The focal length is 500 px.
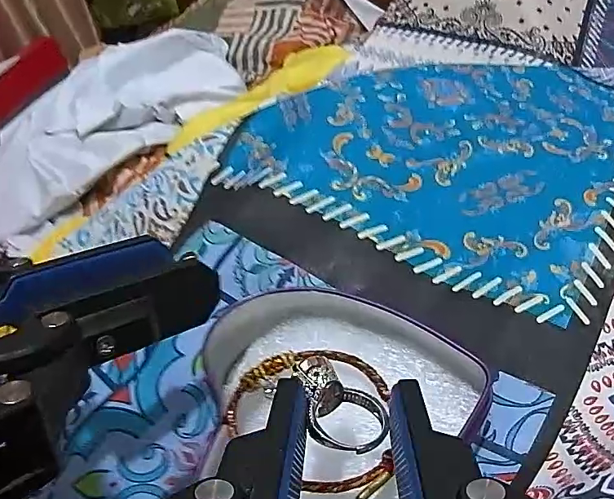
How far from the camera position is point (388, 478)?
136 mm

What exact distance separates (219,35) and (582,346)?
0.957m

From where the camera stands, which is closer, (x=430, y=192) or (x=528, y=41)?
(x=430, y=192)

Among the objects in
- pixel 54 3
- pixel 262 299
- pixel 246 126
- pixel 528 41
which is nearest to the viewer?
pixel 262 299

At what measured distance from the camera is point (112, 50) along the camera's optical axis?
830mm

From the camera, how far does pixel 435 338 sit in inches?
6.39

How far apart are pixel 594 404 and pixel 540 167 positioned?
0.430ft

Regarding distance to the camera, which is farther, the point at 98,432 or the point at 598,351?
the point at 98,432

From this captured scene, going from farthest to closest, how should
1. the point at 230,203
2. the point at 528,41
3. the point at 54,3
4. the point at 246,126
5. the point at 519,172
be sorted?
1. the point at 54,3
2. the point at 528,41
3. the point at 246,126
4. the point at 230,203
5. the point at 519,172

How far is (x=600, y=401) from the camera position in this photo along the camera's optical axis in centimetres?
16.0

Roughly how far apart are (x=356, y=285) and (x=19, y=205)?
0.591 meters

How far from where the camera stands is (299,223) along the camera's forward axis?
0.245m

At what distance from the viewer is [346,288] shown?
0.220 metres

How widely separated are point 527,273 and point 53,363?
18.9 cm

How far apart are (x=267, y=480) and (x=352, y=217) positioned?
0.559 ft

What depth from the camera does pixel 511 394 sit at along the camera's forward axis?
173 mm

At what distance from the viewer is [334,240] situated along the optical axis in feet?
0.774

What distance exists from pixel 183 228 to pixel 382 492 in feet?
0.647

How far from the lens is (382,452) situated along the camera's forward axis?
0.144 m

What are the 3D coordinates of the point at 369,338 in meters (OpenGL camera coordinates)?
(0.022, -0.032, -0.176)

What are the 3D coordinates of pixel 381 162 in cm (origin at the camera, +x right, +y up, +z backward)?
(3.9, 4.6, -26.2)

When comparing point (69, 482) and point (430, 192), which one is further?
point (430, 192)

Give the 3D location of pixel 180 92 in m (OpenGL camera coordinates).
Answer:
(-0.191, 0.236, -0.717)
